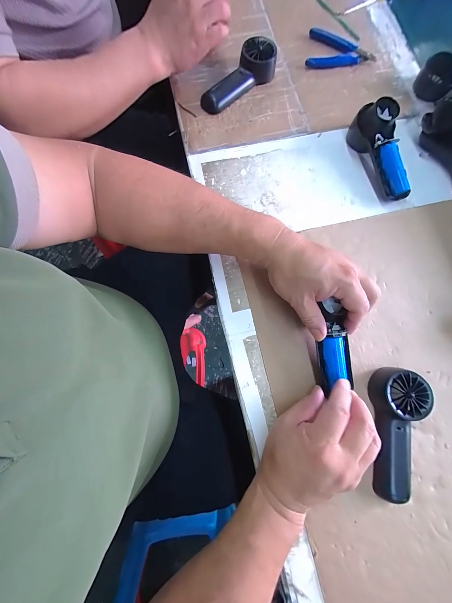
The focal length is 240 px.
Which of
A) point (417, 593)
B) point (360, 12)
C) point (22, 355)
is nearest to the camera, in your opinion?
point (22, 355)

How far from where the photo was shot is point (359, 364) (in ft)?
1.039

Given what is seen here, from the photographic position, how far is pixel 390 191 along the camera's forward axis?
356 millimetres

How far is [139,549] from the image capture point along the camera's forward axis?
0.706 m

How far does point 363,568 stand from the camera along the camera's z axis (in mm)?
268

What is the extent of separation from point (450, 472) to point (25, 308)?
0.490m

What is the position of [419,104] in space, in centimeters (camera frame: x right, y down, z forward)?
(33.3, -33.9, 40.8)

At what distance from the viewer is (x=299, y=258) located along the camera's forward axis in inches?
10.03

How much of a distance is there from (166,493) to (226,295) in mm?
371

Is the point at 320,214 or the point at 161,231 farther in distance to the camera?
the point at 320,214

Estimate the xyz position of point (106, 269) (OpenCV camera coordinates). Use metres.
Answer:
(-0.266, -0.071, 0.529)

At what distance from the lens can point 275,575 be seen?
22.2 cm

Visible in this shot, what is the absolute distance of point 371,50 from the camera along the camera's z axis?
0.419 m

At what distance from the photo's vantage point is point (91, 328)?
9.33 inches

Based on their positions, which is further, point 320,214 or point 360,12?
point 360,12

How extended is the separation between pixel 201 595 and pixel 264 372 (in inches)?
8.27

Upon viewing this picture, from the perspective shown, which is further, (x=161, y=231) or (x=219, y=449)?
(x=219, y=449)

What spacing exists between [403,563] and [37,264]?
49.8cm

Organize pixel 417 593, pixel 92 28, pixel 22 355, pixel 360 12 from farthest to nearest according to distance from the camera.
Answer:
pixel 360 12 → pixel 92 28 → pixel 417 593 → pixel 22 355

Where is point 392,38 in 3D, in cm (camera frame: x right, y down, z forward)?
(30.7, -48.4, 43.6)

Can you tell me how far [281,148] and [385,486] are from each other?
486 millimetres

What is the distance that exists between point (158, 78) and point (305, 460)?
1.795 ft

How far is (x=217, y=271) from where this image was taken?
0.340 m
